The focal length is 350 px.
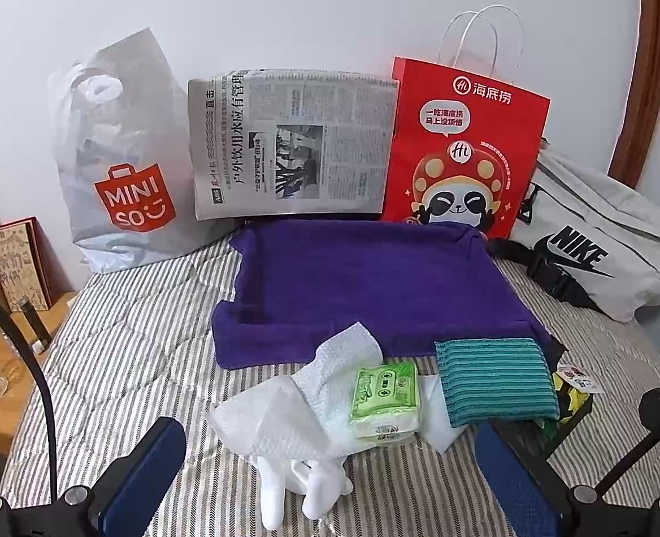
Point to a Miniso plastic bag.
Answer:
(121, 166)

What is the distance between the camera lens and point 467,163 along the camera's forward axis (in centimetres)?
46.4

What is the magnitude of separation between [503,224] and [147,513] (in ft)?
1.925

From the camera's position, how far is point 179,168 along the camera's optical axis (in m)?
0.378

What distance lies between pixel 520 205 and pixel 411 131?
0.726ft

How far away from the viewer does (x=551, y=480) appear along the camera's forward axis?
0.062m

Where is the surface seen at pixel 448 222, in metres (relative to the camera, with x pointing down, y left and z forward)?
(-0.074, -0.181, 0.510)

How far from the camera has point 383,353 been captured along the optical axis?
0.340m

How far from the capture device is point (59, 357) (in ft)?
1.015

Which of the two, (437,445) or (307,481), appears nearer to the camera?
(307,481)

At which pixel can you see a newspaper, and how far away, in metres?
[291, 142], 0.443 metres

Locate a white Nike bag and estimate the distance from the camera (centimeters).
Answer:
(602,250), 41.3 centimeters

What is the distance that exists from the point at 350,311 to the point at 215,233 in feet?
0.774

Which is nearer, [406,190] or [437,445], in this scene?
[437,445]

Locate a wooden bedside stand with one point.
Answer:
(0, 411)

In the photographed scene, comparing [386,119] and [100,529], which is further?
[386,119]

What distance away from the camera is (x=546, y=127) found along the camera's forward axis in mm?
535

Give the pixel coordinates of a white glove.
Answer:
[302,488]

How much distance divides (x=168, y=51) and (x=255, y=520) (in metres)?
0.590

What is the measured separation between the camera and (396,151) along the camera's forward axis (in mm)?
462

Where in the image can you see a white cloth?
(280, 420)

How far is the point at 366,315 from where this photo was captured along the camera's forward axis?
0.392 metres

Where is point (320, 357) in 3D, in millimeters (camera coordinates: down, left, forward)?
(77, 8, 294)
